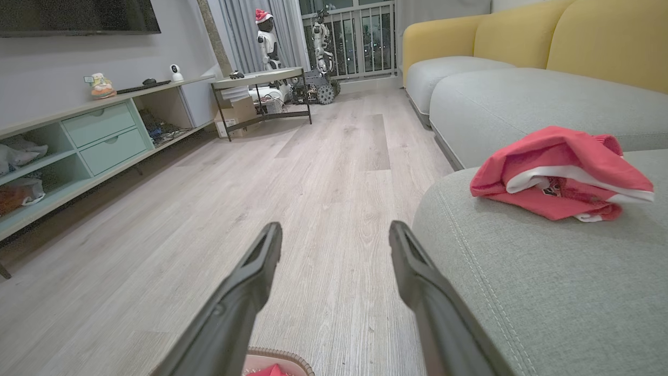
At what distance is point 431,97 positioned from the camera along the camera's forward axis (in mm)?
1658

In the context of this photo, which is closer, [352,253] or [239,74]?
[352,253]

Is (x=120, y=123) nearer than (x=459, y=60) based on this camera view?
Yes

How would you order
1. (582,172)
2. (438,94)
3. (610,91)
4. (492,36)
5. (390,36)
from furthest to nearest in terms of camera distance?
1. (390,36)
2. (492,36)
3. (438,94)
4. (610,91)
5. (582,172)

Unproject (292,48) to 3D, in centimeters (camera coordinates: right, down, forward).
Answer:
(-54.3, -183.0, 353.1)

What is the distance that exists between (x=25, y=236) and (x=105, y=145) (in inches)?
24.12

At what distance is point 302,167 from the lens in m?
1.595

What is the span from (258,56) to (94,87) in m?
2.147

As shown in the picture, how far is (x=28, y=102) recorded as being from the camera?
138.9 cm

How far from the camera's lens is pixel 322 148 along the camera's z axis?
1.841 metres

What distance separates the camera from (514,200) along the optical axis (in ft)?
1.187

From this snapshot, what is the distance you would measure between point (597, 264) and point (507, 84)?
1.051m

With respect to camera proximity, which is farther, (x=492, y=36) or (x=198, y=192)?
(x=492, y=36)

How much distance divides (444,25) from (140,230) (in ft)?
9.565

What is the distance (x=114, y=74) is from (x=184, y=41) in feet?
3.206

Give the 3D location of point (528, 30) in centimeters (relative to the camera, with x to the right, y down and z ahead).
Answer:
(118.4, -96.0, 161.3)

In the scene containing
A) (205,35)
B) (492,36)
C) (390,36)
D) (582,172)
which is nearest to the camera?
(582,172)

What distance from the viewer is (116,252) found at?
1.086 m

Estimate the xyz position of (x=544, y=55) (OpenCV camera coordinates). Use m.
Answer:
(1.208, -0.758, 1.521)

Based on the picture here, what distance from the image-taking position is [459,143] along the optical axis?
1109 mm

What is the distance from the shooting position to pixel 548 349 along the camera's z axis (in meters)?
0.228

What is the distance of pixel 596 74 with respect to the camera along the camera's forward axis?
112.5 cm

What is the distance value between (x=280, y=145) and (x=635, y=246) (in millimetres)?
1939
